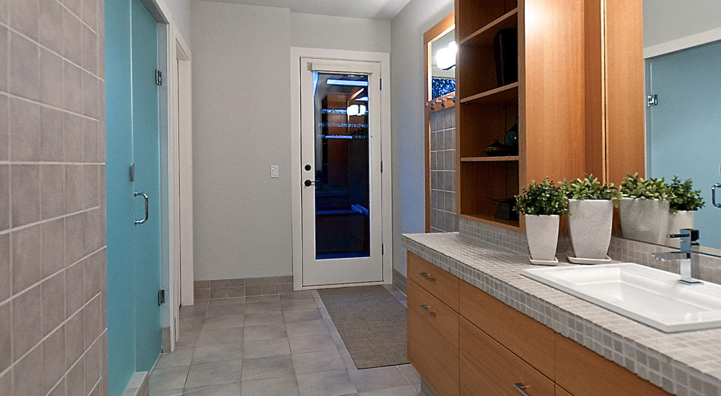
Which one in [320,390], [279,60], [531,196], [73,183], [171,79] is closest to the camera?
[73,183]

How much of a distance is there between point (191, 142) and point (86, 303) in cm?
277

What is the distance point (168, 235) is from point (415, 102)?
2.16 m

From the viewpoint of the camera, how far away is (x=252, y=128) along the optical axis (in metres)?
4.34

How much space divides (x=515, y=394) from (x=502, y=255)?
2.08 ft

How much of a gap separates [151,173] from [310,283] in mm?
2220

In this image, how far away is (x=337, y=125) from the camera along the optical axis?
15.3 ft

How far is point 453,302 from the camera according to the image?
198cm

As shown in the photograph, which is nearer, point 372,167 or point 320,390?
point 320,390

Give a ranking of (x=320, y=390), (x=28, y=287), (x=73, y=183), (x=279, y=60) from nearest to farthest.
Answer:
(x=28, y=287) → (x=73, y=183) → (x=320, y=390) → (x=279, y=60)

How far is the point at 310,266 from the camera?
15.3ft

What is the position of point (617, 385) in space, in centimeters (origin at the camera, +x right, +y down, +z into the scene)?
(56, 41, 107)

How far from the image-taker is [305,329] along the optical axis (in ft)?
11.7

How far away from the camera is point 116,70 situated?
2076 millimetres

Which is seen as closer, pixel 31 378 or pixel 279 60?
pixel 31 378

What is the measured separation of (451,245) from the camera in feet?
7.43

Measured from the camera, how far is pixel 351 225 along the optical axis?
4764 mm

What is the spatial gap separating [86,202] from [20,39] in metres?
0.58

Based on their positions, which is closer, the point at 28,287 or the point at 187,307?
the point at 28,287

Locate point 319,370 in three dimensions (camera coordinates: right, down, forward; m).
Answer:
(-0.23, 0.98, 2.87)

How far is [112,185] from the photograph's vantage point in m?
2.06

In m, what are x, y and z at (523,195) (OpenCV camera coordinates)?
(0.62, -0.01, 1.85)

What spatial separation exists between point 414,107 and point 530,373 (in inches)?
116
